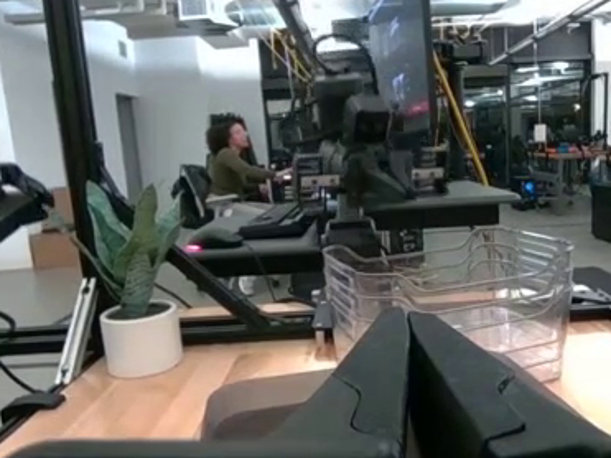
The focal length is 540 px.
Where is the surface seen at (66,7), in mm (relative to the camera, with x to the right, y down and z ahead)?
(-318, -297, 753)

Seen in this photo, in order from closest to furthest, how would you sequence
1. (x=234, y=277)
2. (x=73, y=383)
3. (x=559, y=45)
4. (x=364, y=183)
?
(x=364, y=183), (x=73, y=383), (x=234, y=277), (x=559, y=45)

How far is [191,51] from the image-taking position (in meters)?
5.57

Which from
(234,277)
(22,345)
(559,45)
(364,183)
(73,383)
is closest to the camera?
(364,183)

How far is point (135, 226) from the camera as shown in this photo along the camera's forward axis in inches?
26.74

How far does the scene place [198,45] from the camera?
5556 mm

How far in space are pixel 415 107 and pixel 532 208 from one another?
4.79 metres

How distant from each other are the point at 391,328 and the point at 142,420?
1.800 feet

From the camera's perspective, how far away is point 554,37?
5.25m

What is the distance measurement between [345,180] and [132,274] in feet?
1.00

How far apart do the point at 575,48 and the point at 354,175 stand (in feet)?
18.54

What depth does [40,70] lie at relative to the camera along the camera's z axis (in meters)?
5.51

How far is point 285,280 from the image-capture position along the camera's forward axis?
3.722 ft

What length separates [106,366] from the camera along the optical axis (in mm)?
737

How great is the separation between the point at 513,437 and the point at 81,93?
806mm

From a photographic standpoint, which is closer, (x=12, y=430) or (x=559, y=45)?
(x=12, y=430)

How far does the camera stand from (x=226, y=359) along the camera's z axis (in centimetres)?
71.7

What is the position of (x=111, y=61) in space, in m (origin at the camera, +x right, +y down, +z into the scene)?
(-1.920, -1.669, 5.567)

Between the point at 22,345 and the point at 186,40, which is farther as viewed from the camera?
the point at 186,40

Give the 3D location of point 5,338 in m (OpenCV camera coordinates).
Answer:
(-0.442, 0.163, 0.837)

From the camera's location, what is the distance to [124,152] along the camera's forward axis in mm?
5665

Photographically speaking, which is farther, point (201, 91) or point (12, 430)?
point (201, 91)

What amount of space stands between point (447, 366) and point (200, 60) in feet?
19.21
